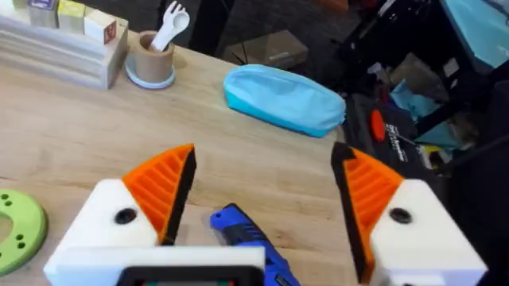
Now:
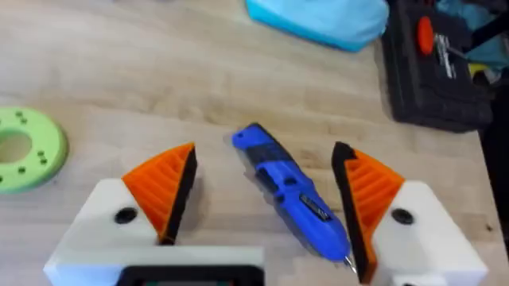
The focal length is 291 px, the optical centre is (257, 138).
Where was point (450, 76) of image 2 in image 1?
[402, 159]
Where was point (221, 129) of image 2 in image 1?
[199, 210]
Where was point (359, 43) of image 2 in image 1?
[323, 130]
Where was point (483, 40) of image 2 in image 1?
[431, 123]
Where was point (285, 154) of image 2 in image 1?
[260, 234]
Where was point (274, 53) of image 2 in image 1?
[250, 138]
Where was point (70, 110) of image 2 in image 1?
[55, 192]
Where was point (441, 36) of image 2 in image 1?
[391, 126]
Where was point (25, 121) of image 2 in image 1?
[10, 204]
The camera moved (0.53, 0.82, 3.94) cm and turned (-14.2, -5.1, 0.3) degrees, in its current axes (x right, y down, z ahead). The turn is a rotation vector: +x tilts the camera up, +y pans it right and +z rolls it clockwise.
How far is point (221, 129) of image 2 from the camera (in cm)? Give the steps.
In image 1: (199, 210)
Lens distortion: small
Without the rotation = (199, 210) rotated by (14.2, 5.1, -0.3) degrees = (227, 136)
Disparity in y = 136 − 129 = 7 px, too small to triangulate
Depth ≈ 38.6 cm
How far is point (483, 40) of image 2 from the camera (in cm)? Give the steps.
In image 1: (431, 123)
Lens distortion: small
Without the rotation = (431, 123) rotated by (14.2, 5.1, -0.3) degrees = (478, 44)
Disparity in x = 478 − 483 = -5 px, too small to triangulate
Depth ≈ 139.0 cm
